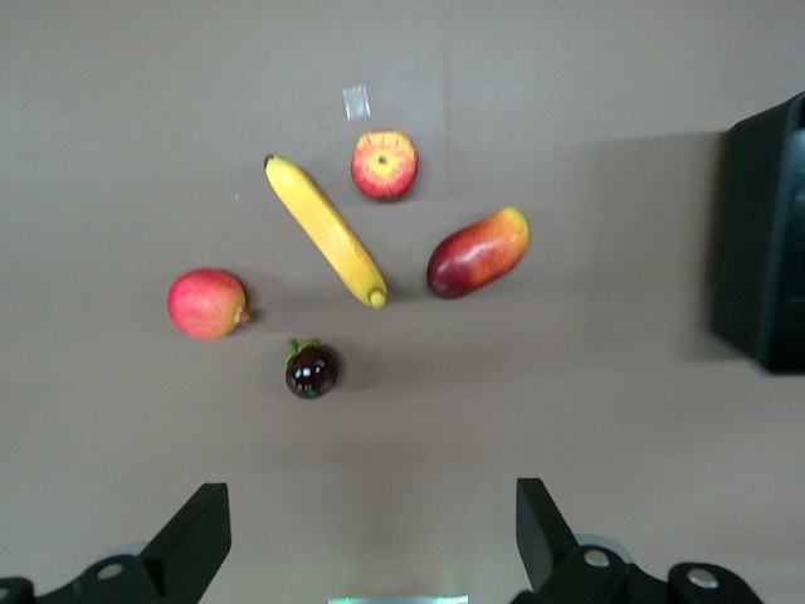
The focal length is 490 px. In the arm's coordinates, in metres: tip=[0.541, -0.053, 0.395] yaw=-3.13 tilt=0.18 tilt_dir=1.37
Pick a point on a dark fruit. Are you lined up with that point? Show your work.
Dark fruit: pixel (311, 364)
Where the gripper would land: (410, 269)
Gap right in the picture ~ -0.108 m
Gap up in the picture ~ -0.093 m
Picture right, in the arm's axes = (cos(yaw), sin(yaw)) = (cos(-3.13), sin(-3.13)) = (-1.000, -0.012)
Picture up, in the arm's axes = (-sin(yaw), cos(yaw)) = (0.012, -1.000)
Move = gap right * picture right + gap up * picture up = -0.108 * (-1.000, -0.012) + (-0.093) * (0.012, -1.000) = (0.107, 0.094) m
New position = tip + move = (0.541, -0.053) + (0.107, 0.094) = (0.648, 0.041) m
Length of the move = sqrt(0.107**2 + 0.094**2) = 0.142 m
Lined up (within 0.02 m)? 0.142 >= 0.02, so no
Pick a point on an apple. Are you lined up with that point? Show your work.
Apple: pixel (384, 156)
Where the gripper would land: (410, 269)
Gap right in the picture ~ -0.021 m
Gap up in the picture ~ 0.121 m
Picture right, in the arm's axes = (cos(yaw), sin(yaw)) = (cos(-3.13), sin(-3.13)) = (-1.000, -0.012)
Picture up, in the arm's axes = (-sin(yaw), cos(yaw)) = (0.012, -1.000)
Move = gap right * picture right + gap up * picture up = -0.021 * (-1.000, -0.012) + 0.121 * (0.012, -1.000) = (0.022, -0.121) m
New position = tip + move = (0.541, -0.053) + (0.022, -0.121) = (0.563, -0.174) m
Length of the move = sqrt(0.022**2 + (-0.121)**2) = 0.123 m
Lined up (within 0.02 m)? 0.123 >= 0.02, so no
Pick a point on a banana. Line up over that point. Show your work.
Banana: pixel (308, 206)
Where the gripper would land: (410, 269)
Gap right in the picture ~ -0.103 m
Gap up in the picture ~ 0.074 m
Picture right, in the arm's axes = (cos(yaw), sin(yaw)) = (cos(-3.13), sin(-3.13)) = (-1.000, -0.012)
Picture up, in the arm's axes = (-sin(yaw), cos(yaw)) = (0.012, -1.000)
Move = gap right * picture right + gap up * picture up = -0.103 * (-1.000, -0.012) + 0.074 * (0.012, -1.000) = (0.104, -0.073) m
New position = tip + move = (0.541, -0.053) + (0.104, -0.073) = (0.645, -0.126) m
Length of the move = sqrt(0.104**2 + (-0.073)**2) = 0.127 m
Lined up before moving (within 0.02 m)? 0.127 >= 0.02, so no
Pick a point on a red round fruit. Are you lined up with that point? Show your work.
Red round fruit: pixel (205, 298)
Where the gripper would land: (410, 269)
Gap right in the picture ~ -0.209 m
Gap up in the picture ~ -0.015 m
Picture right, in the arm's axes = (cos(yaw), sin(yaw)) = (cos(-3.13), sin(-3.13)) = (-1.000, -0.012)
Picture up, in the arm's axes = (-sin(yaw), cos(yaw)) = (0.012, -1.000)
Move = gap right * picture right + gap up * picture up = -0.209 * (-1.000, -0.012) + (-0.015) * (0.012, -1.000) = (0.209, 0.018) m
New position = tip + move = (0.541, -0.053) + (0.209, 0.018) = (0.750, -0.035) m
Length of the move = sqrt(0.209**2 + 0.018**2) = 0.210 m
Lined up (within 0.02 m)? 0.210 >= 0.02, so no
